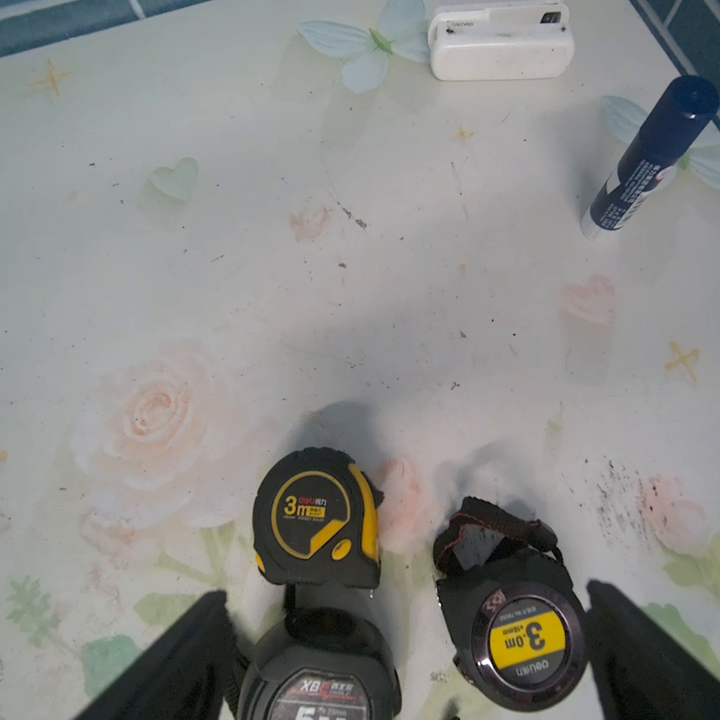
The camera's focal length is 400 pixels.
From this vantage point, how far off is the blue tube near x=686, y=108? Say it as you would aloud.
Nineteen centimetres
From this vantage point, how far off is the black tape measure near x=510, y=606? Say it as you would aloud.
Eighteen centimetres
From this vantage point, how far off is the white case near x=490, y=41? Say it as you would aloud.
Thirty centimetres
Relative to the hand, does the white case near x=490, y=41 fall on the left or right?
Right
Which horizontal and vertical shift centers the end effector on the blue tube near x=686, y=108? Say it as you would aloud.
Fourteen centimetres to the right, then eleven centimetres up
What planar nudge makes the fingers point straight at the black tape measure near x=510, y=606? Say it as you would aloud.
Five centimetres to the right, then eight centimetres down
How much should the hand move up or down, in its own frame, to line up with the white case near x=490, y=41? Say it as you would aloud.
Sixteen centimetres up
